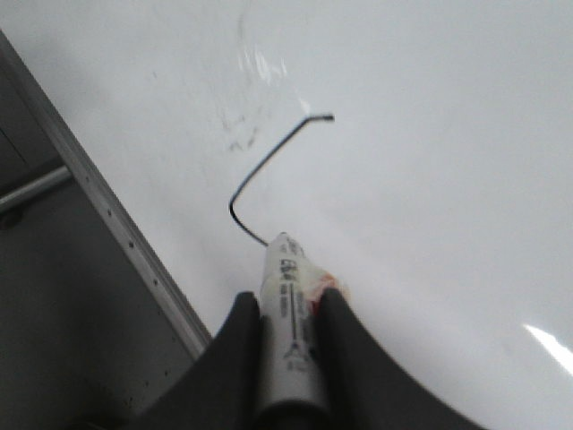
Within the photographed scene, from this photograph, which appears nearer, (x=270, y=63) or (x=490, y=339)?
(x=490, y=339)

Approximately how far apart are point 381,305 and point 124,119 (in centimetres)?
21.3

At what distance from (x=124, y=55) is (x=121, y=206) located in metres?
0.104

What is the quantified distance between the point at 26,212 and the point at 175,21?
1210 millimetres

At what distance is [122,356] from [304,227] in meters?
1.028

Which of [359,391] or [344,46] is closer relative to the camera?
[359,391]

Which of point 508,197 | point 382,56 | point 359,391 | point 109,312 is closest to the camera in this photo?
point 359,391

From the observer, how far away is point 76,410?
1038mm

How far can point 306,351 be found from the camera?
0.305 feet

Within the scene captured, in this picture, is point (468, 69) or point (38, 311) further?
point (38, 311)

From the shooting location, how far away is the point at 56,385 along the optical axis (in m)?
1.068

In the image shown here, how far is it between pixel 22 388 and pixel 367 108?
119.0cm

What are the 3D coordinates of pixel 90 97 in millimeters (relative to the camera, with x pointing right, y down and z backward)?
(-145, -79, -322)

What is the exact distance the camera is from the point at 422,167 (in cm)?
20.9

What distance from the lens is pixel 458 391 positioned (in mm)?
204

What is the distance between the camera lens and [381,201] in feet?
0.719

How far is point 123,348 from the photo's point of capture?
3.647 feet

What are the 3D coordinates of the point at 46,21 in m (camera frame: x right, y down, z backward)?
(-0.191, -0.144, -0.346)

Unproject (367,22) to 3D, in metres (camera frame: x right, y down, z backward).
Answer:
(0.039, -0.091, -0.219)

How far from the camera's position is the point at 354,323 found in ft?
0.309

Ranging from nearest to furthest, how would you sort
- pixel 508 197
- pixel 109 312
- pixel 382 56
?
pixel 508 197 < pixel 382 56 < pixel 109 312

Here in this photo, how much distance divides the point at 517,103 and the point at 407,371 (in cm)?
13.3

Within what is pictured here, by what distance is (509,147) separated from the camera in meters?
0.192
